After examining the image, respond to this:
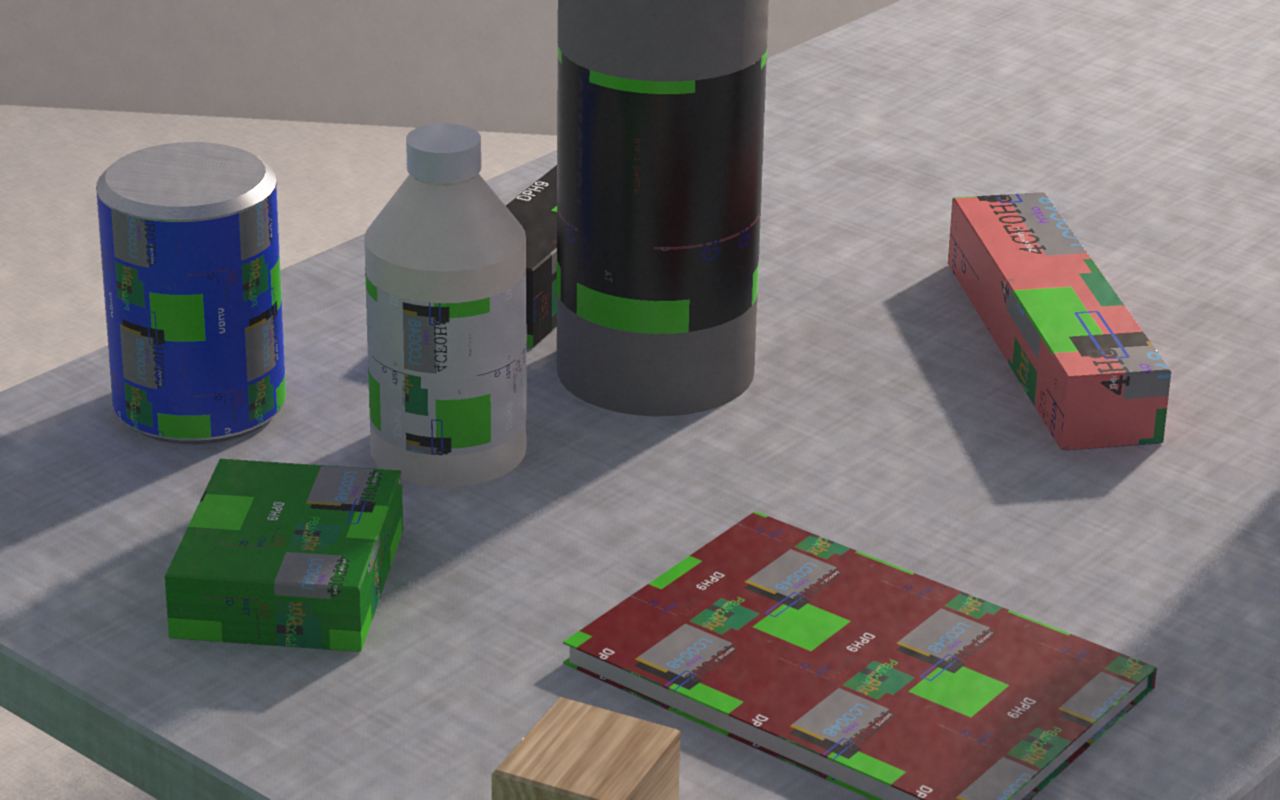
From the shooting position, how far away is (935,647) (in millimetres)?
1113

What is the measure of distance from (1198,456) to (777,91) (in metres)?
0.430

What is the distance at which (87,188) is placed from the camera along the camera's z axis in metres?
3.403

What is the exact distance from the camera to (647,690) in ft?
3.597

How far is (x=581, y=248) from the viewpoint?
1268 millimetres

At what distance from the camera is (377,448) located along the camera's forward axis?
48.95 inches

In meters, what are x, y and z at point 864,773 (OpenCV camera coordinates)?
(0.078, 0.130, 1.042)

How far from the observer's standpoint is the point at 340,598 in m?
1.111

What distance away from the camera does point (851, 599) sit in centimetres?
114.2

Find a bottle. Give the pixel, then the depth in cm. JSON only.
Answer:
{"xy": [446, 319], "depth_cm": 119.6}

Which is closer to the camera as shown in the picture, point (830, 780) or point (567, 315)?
point (830, 780)

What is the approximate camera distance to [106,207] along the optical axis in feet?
4.007

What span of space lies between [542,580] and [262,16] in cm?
244.7

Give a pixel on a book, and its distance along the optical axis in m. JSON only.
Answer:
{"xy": [860, 668], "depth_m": 1.100}

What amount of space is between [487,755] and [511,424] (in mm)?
207

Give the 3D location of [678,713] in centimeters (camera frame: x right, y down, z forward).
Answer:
(1.4, 11.4, 108.9)

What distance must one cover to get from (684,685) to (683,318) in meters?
0.228

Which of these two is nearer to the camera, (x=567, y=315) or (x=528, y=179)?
(x=567, y=315)

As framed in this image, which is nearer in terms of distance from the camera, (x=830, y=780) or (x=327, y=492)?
(x=830, y=780)
